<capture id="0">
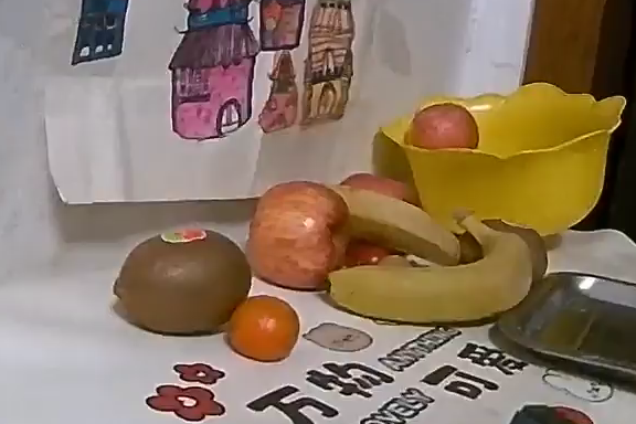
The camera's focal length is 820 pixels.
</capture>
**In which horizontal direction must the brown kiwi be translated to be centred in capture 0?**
Right.

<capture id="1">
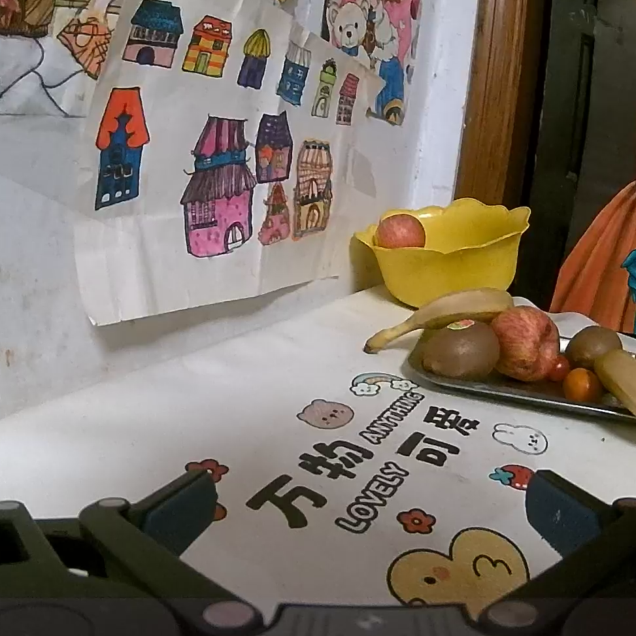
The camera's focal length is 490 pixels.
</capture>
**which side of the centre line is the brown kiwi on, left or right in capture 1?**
Right.

